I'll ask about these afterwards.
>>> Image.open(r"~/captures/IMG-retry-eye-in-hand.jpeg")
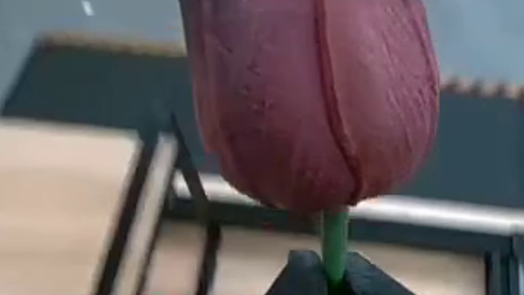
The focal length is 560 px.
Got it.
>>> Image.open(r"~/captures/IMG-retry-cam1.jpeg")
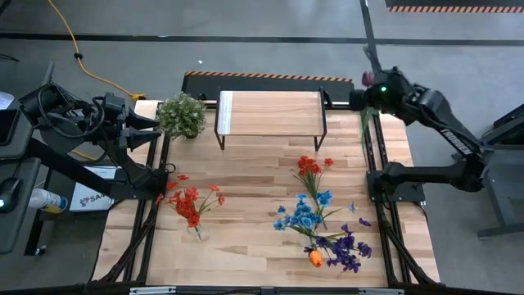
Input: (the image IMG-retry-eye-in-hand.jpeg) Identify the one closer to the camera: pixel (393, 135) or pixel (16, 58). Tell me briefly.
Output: Should be pixel (393, 135).
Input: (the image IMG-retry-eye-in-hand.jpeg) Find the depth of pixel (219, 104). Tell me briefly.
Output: 0.075 meters, roughly.
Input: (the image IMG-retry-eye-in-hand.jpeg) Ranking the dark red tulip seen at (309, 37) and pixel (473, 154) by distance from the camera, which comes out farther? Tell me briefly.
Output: pixel (473, 154)
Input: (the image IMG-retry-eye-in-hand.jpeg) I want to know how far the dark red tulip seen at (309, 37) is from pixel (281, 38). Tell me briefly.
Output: About 0.004 meters apart.
